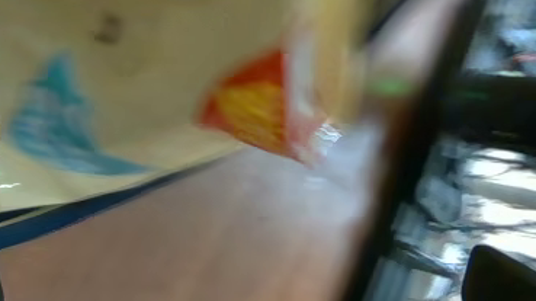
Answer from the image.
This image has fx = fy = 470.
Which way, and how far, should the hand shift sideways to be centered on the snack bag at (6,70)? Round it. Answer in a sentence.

The lateral shift required before the jaws line up with the snack bag at (6,70) is 9 cm to the left.

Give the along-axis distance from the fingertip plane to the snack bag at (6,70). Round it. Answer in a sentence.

In the pointing direction, the distance still to close between the jaws and the snack bag at (6,70) is 10 cm.

